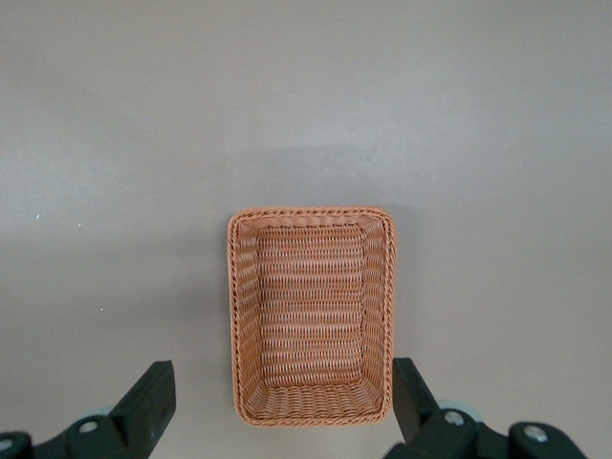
Question: distance camera pixel (26, 226)
Answer in cm. Answer in JSON.
Answer: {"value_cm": 59.4}

Question: Estimate how far from the lens pixel (114, 55) is. Answer in cm. Answer in JSON.
Answer: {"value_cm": 56.0}

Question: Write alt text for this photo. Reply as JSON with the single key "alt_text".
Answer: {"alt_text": "An empty, rectangular woven basket in orange-brown on a plain grey surface, with two black gripper fingers at the bottom of the view."}

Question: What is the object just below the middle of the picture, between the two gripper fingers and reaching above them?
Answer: An empty woven basket

Question: Between pixel (256, 438) and the basket at (284, 403), what's the distance? Answer in cm. Answer in JSON.
Answer: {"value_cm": 10.7}

Question: Depth to pixel (535, 222), please. Answer in cm. Answer in JSON.
Answer: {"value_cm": 59.1}

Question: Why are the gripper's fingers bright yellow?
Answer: The gripper's fingers aren't yellow; they're black.

